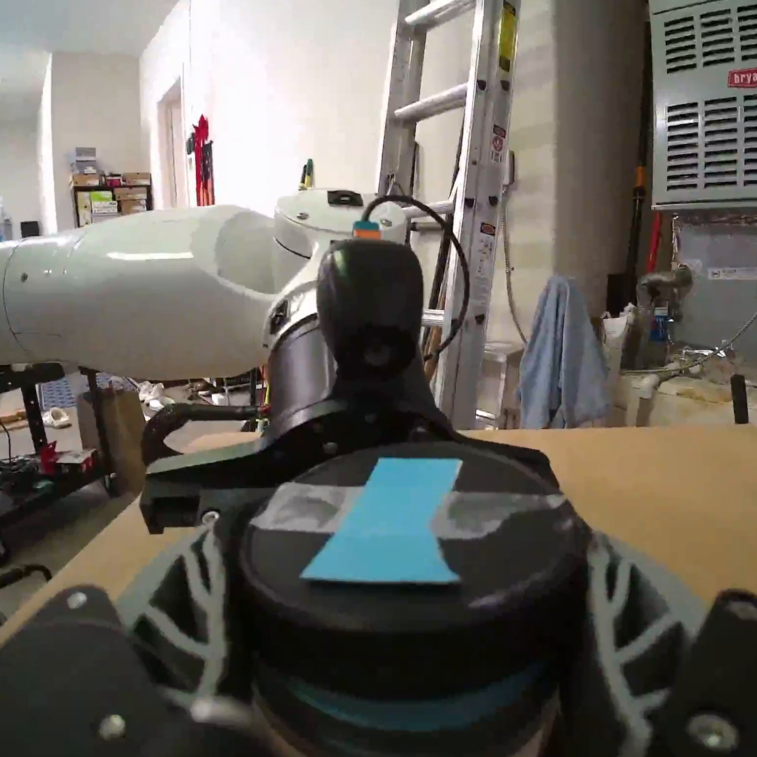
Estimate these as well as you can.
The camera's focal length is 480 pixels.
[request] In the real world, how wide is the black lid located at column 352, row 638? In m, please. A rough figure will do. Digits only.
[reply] 0.06
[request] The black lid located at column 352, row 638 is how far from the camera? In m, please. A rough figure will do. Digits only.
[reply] 0.07
